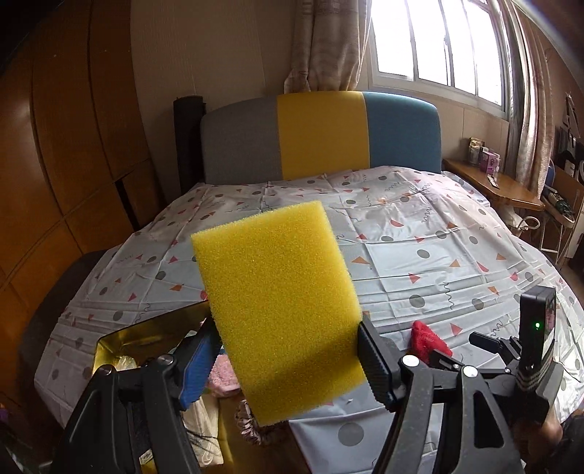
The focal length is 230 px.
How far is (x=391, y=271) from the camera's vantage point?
0.403m

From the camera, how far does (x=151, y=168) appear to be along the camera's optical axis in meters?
1.191

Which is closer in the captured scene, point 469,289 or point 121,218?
point 469,289

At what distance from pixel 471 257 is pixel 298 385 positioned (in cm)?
52.1

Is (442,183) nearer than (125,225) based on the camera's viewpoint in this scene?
Yes

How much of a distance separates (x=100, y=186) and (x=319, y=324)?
4.027ft

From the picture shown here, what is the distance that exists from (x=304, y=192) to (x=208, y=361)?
650 millimetres

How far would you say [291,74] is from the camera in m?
0.835

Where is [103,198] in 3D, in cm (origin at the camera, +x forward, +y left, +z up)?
(82.0, 92.2, 28.1)

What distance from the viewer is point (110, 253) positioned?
1.925ft

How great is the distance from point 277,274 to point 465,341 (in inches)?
14.14

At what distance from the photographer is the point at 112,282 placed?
46.4cm

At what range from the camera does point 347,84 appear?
79.0 centimetres

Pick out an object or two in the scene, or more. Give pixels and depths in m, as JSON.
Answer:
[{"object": "satin scrunchie", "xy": [248, 419], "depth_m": 0.193}]

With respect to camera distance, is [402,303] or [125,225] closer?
[402,303]

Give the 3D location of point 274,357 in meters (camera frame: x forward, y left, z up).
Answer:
(0.094, 0.006, -0.046)

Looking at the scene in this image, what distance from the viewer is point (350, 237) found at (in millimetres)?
511

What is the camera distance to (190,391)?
0.066 m
